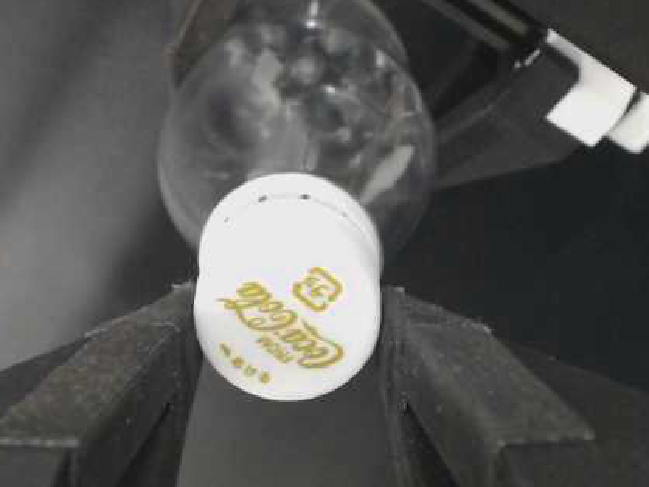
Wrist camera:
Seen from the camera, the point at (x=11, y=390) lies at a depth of 4.0 inches.
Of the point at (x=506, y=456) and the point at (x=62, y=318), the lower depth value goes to the point at (x=506, y=456).
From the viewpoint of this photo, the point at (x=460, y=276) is 15.2 inches away.
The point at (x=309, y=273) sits 6.2 inches from the camera.
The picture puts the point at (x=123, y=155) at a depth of 14.5 inches.
